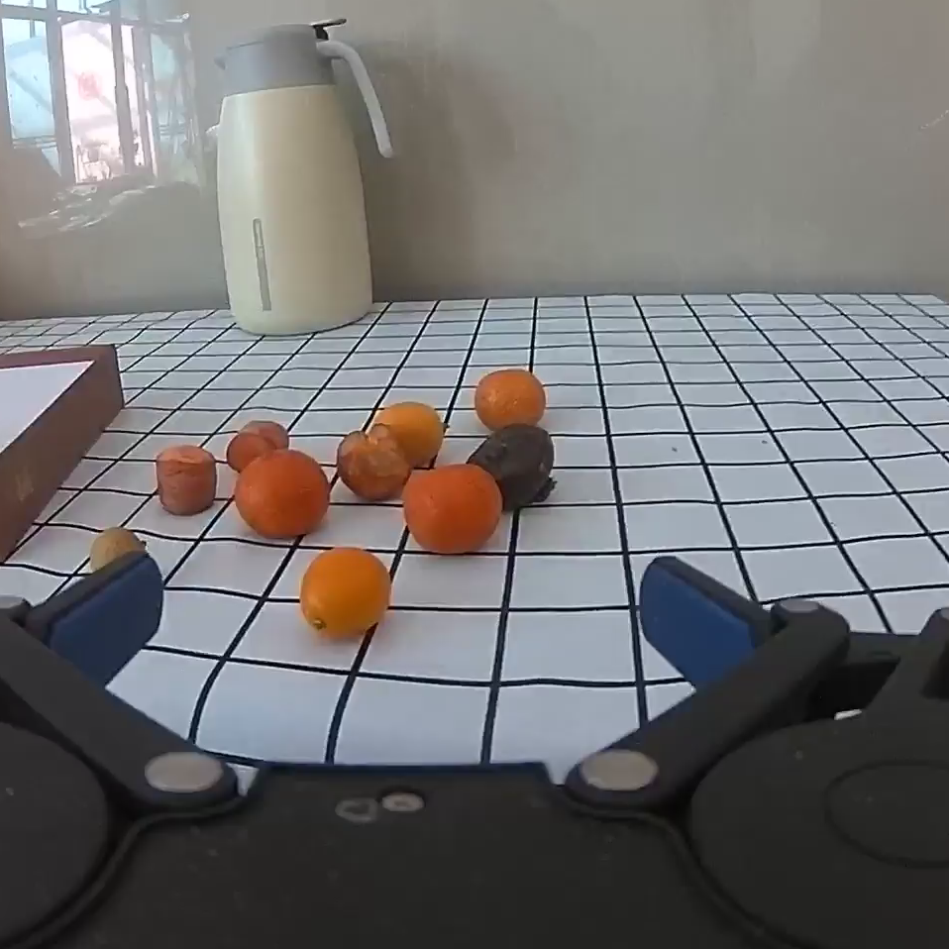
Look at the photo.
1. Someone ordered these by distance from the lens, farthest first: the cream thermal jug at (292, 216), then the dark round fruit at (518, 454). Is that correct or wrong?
correct
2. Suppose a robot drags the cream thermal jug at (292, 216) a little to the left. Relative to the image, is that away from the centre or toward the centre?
away from the centre
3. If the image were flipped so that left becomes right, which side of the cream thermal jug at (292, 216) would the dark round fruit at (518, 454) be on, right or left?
left
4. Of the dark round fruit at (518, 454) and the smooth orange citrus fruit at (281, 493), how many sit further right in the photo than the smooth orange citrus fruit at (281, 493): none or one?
one
